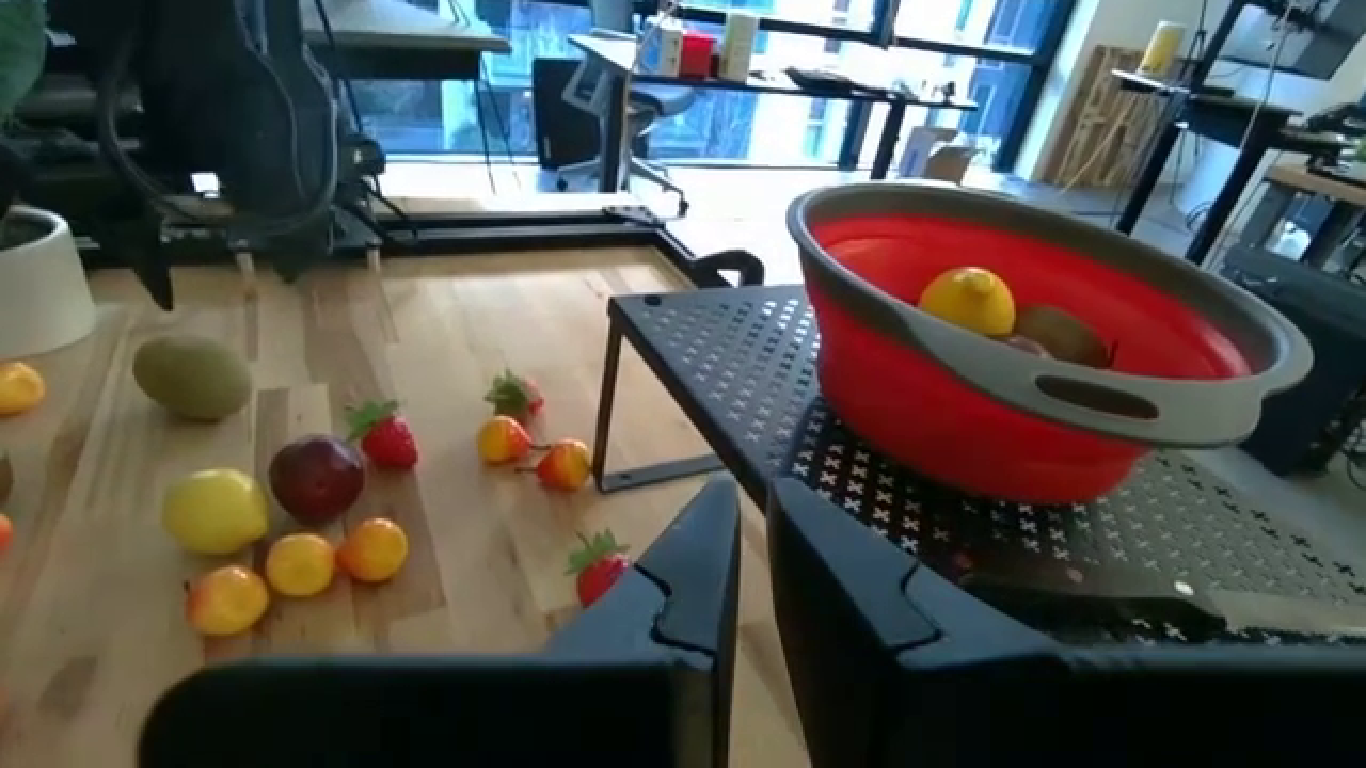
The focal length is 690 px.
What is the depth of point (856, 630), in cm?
6.5
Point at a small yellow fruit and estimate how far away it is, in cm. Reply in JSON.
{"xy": [302, 557], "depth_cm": 33.5}
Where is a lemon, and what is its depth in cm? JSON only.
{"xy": [965, 297], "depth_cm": 30.4}
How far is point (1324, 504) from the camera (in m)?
2.14
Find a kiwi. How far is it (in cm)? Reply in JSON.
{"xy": [193, 374], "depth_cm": 42.8}
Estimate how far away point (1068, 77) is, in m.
4.40
